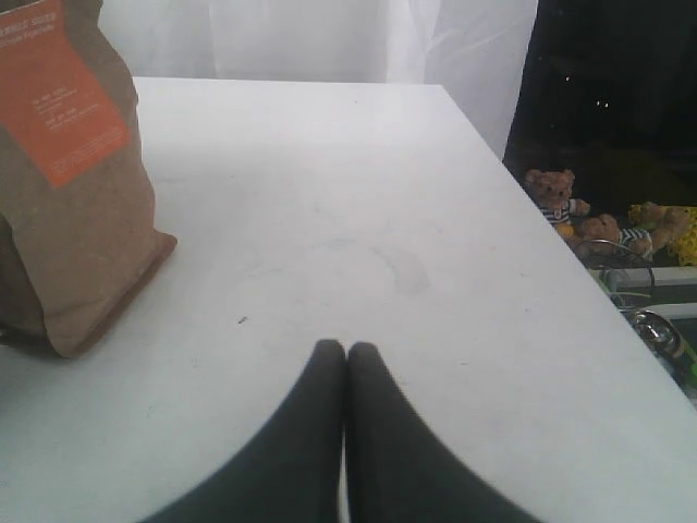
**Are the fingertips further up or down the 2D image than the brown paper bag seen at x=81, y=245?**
down

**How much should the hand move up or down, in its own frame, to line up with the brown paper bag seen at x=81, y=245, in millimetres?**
down by 38

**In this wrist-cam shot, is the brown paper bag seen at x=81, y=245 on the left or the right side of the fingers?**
left

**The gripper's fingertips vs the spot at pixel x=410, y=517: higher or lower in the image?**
higher

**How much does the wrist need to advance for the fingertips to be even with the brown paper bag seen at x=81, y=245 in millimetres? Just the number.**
183

